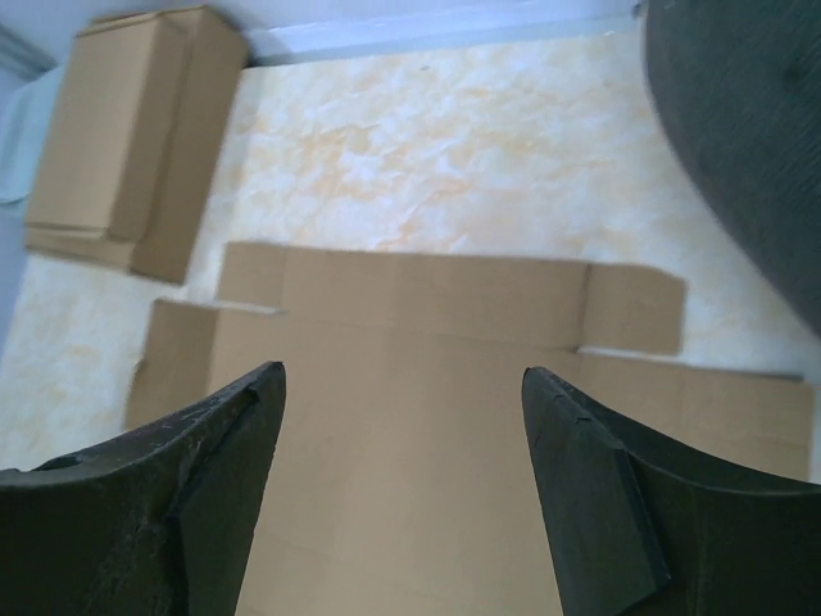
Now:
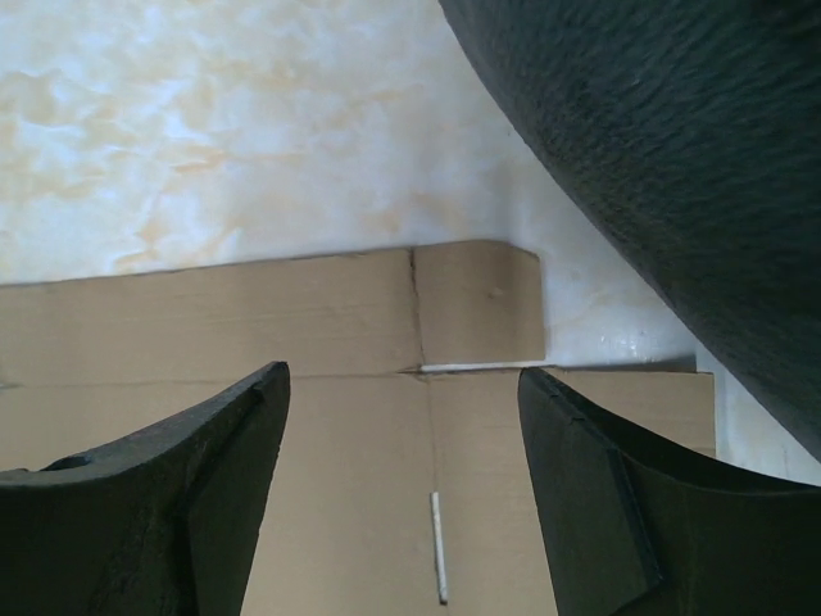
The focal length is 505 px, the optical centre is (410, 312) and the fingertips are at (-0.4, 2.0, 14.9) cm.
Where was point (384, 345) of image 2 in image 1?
[552, 328]
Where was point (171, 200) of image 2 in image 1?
[426, 210]
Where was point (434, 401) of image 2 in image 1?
[582, 374]
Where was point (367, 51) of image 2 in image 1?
[584, 136]
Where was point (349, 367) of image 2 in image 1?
[522, 339]
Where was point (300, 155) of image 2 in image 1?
[522, 193]
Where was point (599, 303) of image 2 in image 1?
[726, 324]
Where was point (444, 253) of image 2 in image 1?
[612, 270]
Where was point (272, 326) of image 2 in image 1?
[472, 301]
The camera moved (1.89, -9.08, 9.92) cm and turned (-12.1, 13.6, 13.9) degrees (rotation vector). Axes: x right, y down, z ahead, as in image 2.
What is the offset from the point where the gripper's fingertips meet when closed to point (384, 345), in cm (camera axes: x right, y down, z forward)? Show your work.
Match in image 1: (552, 328)
Lens distortion: small
Without the rotation = (552, 328) rotated by (12.1, -13.6, -13.9) degrees = (418, 202)
Parallax in y = 202 - 345 = -143 px
Pixels from centre = 202 - 312 = -110 px
Depth = (focal length * move down - pixels from centre * move ahead) / parallax = (505 * (-9.08) - (-110) * 9.92) / (-143) = (-4585.4 - (-1091.2)) / (-143) = -3494.2 / (-143) = 24.4 cm
Right of the camera = (x - centre x) * depth / focal length = (384 - 410) * 24.4 / 505 = -1.3 cm
Down from the camera = (y - centre y) * depth / focal length = (345 - 312) * 24.4 / 505 = 1.6 cm
From the fingertips = (right, down, depth) - fingertips = (-1.3, 1.6, 24.4) - (-0.4, 2.0, 14.9) = (-0.9, -0.4, 9.5) cm
Would closing now pinch that exact spot? no
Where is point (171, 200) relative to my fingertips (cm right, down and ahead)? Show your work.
Match in image 1: (426, 210)
Lens distortion: small
Without the rotation = (426, 210) rotated by (12.1, -13.6, -13.9) degrees = (261, 103)
Parallax in y = 103 - 200 = -97 px
Pixels from centre = 103 - 312 = -209 px
Depth = (focal length * move down - pixels from centre * move ahead) / parallax = (505 * (-9.08) - (-209) * 9.92) / (-97) = (-4585.4 - (-2073.28)) / (-97) = -2512.12 / (-97) = 25.9 cm
Right of the camera = (x - centre x) * depth / focal length = (171 - 410) * 25.9 / 505 = -12.3 cm
Down from the camera = (y - centre y) * depth / focal length = (200 - 312) * 25.9 / 505 = -5.7 cm
From the fingertips = (right, down, depth) - fingertips = (-12.3, -5.7, 25.9) - (-0.4, 2.0, 14.9) = (-11.9, -7.7, 11.0) cm
Would closing now pinch that exact spot? no
